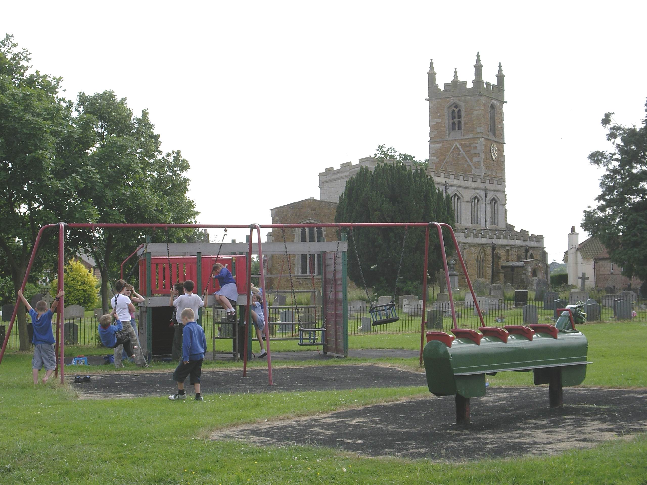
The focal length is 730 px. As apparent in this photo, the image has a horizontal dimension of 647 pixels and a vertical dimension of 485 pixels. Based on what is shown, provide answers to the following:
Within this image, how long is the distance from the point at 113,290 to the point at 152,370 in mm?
5872

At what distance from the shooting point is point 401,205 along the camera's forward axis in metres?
50.0

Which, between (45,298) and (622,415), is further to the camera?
(45,298)

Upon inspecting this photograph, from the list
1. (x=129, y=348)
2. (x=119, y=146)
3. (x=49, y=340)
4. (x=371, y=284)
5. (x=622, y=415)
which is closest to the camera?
(x=622, y=415)

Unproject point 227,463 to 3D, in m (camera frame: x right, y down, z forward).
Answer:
(-0.91, 2.08, 6.86)

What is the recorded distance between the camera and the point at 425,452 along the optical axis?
23.2ft

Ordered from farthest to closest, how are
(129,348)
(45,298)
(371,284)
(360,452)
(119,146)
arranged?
(371,284)
(45,298)
(119,146)
(129,348)
(360,452)

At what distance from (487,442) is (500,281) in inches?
2305

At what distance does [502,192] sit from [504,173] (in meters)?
4.64

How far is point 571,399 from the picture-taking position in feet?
33.5

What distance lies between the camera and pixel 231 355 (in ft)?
62.0

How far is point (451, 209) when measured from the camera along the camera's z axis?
175 ft

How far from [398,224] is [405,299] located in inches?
845

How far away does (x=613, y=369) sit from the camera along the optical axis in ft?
45.8

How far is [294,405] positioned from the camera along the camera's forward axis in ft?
33.1

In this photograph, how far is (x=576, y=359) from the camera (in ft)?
31.1

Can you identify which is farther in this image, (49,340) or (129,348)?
(129,348)

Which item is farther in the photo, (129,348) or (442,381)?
(129,348)

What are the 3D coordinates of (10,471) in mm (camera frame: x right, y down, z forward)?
(-2952, 2165, 6867)

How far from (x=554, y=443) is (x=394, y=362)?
9.44 metres

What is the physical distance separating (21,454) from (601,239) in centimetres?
4326

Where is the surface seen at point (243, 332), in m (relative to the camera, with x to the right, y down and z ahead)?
(-1.97, 2.21, 17.80)

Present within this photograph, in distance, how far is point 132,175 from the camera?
22.1m
